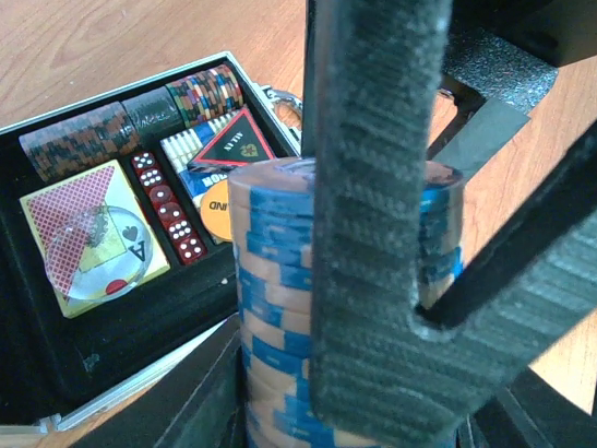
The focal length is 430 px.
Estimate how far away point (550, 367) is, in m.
0.31
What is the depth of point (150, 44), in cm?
39.7
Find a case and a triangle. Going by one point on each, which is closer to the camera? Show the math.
Case: at (67, 368), depth ≈ 23.7 cm
Triangle: at (238, 146), depth ≈ 31.4 cm
Comparison: 23.7 < 31.4
Closer: case
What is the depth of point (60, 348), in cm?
24.2
